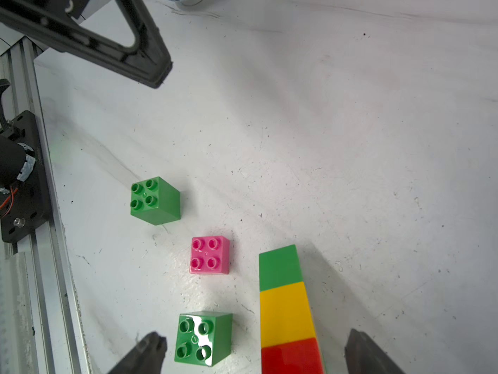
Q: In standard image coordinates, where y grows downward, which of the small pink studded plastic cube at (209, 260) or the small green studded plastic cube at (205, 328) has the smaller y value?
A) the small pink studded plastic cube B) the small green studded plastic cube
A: A) the small pink studded plastic cube
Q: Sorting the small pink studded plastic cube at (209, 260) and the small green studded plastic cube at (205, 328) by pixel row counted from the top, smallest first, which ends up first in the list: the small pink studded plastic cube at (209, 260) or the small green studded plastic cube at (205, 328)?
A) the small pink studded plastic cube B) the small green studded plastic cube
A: A) the small pink studded plastic cube
